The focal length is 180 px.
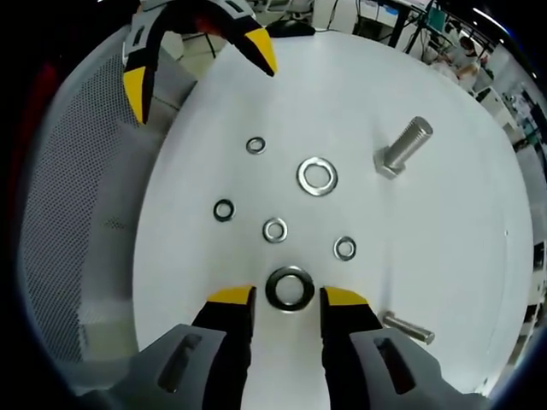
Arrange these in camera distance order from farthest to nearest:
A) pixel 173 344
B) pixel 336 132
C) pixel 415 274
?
pixel 336 132, pixel 415 274, pixel 173 344

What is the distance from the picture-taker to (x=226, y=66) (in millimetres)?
207

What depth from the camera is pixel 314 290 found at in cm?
12.6

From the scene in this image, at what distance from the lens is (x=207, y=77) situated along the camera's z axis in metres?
0.199

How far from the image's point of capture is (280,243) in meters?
0.136

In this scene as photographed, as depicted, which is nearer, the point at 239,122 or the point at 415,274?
the point at 415,274

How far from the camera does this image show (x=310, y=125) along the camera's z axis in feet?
0.546

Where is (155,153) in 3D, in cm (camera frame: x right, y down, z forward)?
(-14.9, -6.7, 17.2)

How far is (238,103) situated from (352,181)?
0.148 m

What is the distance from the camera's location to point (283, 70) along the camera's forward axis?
0.197m

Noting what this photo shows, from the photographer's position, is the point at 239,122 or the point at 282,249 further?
the point at 239,122

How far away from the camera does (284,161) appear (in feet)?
0.508

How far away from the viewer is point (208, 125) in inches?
6.67

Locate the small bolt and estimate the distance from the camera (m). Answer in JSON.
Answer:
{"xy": [409, 326], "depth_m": 0.080}

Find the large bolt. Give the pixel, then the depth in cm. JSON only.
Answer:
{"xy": [403, 148], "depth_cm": 11.5}

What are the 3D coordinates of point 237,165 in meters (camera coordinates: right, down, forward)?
(-0.038, -0.039, 0.155)

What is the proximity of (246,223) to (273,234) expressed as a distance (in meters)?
0.023

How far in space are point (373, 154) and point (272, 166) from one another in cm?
10.0

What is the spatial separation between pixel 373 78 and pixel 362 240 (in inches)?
9.83
